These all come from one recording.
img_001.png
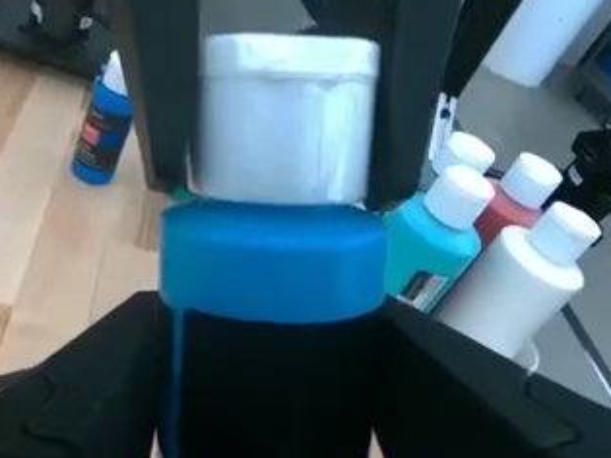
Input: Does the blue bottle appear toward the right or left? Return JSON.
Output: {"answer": "right"}
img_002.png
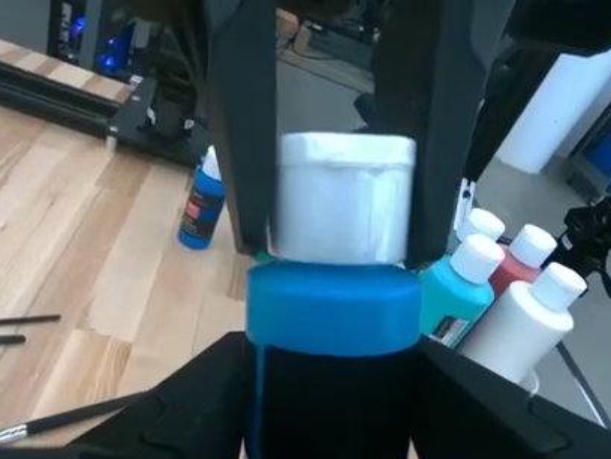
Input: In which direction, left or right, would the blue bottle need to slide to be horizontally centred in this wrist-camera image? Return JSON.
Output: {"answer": "left"}
